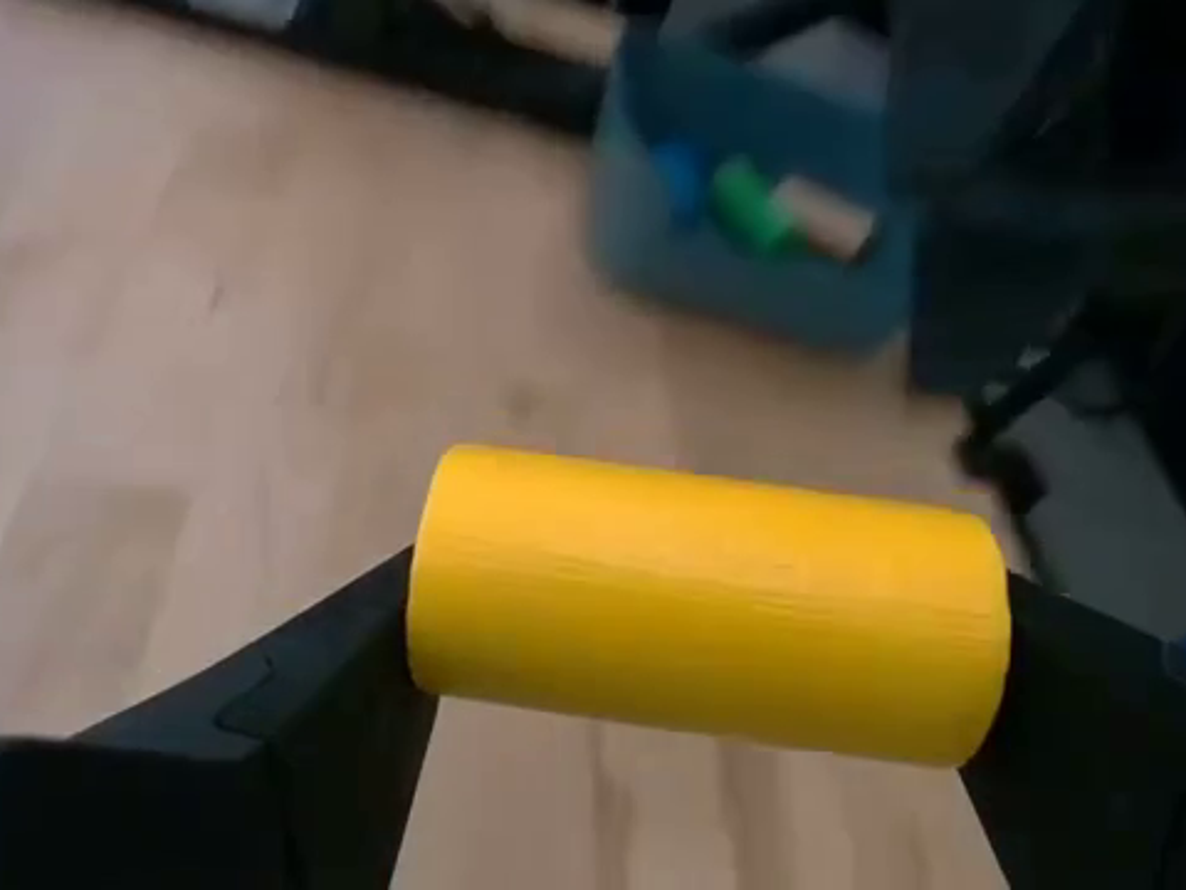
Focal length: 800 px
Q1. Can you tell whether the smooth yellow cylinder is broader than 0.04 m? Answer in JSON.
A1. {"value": false}

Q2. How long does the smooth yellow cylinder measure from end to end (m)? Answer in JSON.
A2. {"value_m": 0.061}

